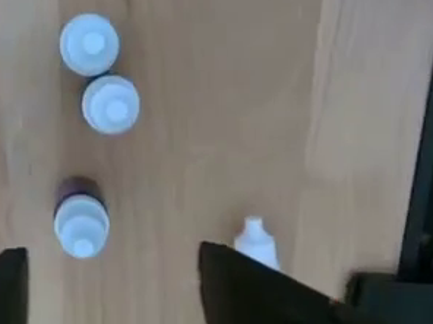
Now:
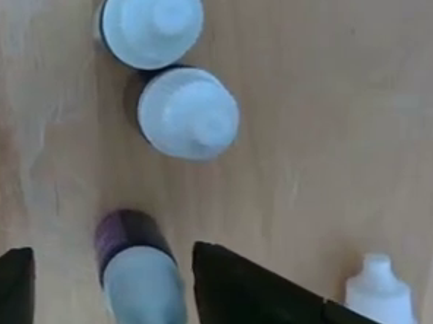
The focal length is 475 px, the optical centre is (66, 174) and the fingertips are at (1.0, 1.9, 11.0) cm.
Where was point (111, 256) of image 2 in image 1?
[62, 201]
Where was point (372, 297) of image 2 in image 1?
[247, 244]
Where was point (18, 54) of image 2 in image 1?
[7, 62]
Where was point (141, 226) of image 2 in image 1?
[87, 186]
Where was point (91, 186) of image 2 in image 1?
[54, 157]
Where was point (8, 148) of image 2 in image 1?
out of view
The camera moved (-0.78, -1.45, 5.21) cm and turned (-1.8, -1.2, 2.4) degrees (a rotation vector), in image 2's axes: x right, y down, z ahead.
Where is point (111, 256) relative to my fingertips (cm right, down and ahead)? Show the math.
Match in image 1: (62, 201)
Lens distortion: small
Corrected for the turn = (62, 201) rotated by (1.8, 1.2, -2.4) degrees = (73, 186)
Disparity in y = 186 - 256 = -70 px
Pixels from centre = 186 - 174 = 12 px
Depth = (focal length × move down - pixels from centre × move ahead) / disparity = (475 × (-1.45) - 12 × 5.21) / (-70) = (-688.75 - 62.52) / (-70) = -751.27 / (-70) = 10.7 cm
Right of the camera = (x - centre x) × depth / focal length = (111 - 66) × 10.7 / 475 = 1.0 cm
Down from the camera = (y - centre y) × depth / focal length = (256 - 174) × 10.7 / 475 = 1.8 cm
Offset = (right, down, depth) - fingertips = (1.0, 1.8, 10.7) - (1.0, 1.9, 11.0) = (0.0, -0.1, -0.3) cm
Between the fingers? yes
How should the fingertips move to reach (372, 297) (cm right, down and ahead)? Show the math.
Match in image 1: (247, 244)
Lens distortion: small
Corrected for the turn = (247, 244) rotated by (1.8, 1.2, -2.4) degrees = (260, 221)
Disparity in x = 260 - 372 = -112 px
Pixels from centre = 260 - 66 = 194 px
Depth = (focal length × move right - pixels from centre × move ahead) / disparity = (475 × (-0.78) - 194 × 5.21) / (-112) = (-370.5 - 1010.74) / (-112) = -1381.24 / (-112) = 12.3 cm
Right of the camera = (x - centre x) × depth / focal length = (372 - 66) × 12.3 / 475 = 7.9 cm
Down from the camera = (y - centre y) × depth / focal length = (297 - 174) × 12.3 / 475 = 3.2 cm
Offset = (right, down, depth) - fingertips = (7.9, 3.2, 12.3) - (1.0, 1.9, 11.0) = (6.9, 1.3, 1.3) cm
Between the fingers? no
